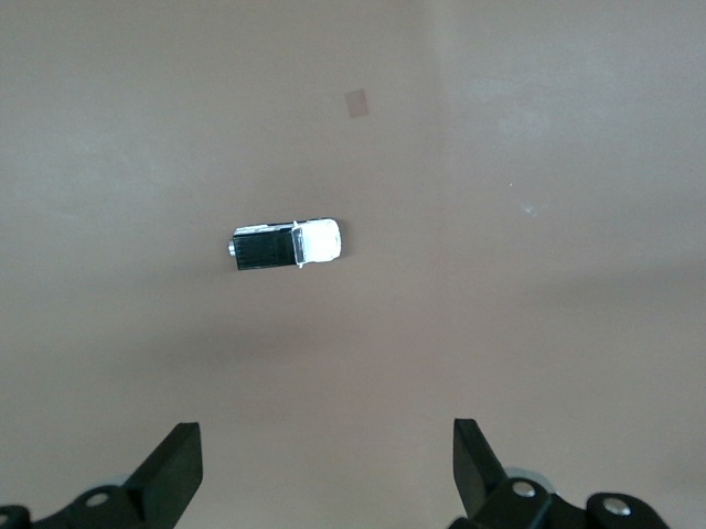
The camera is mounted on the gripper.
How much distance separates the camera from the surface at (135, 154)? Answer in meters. 0.523 meters
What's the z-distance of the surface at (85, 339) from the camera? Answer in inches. 22.7 inches
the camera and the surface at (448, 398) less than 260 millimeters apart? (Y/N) N
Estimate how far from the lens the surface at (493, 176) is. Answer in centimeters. 51.6 centimeters
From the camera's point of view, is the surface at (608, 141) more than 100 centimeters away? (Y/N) N
